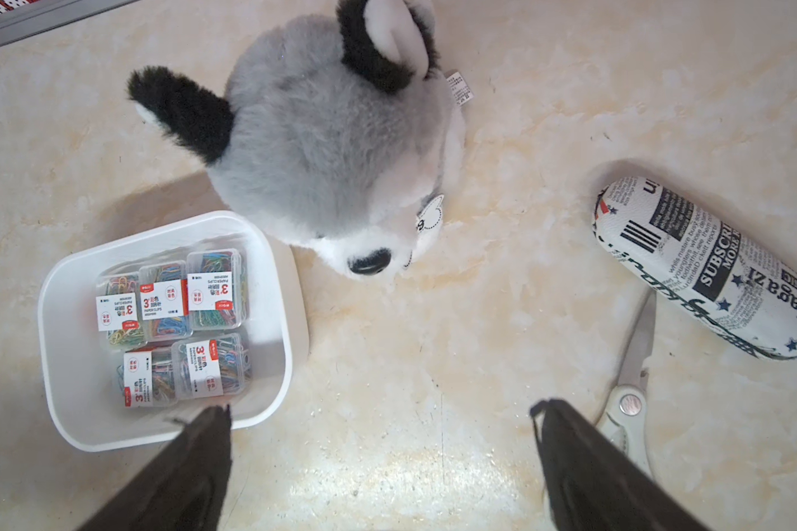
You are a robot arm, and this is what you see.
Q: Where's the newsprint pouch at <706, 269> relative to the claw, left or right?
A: right
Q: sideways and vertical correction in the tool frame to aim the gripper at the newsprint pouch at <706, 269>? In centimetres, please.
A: right by 23 centimeters and down by 6 centimeters
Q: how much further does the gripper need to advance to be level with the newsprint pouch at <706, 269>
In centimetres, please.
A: 16 centimeters
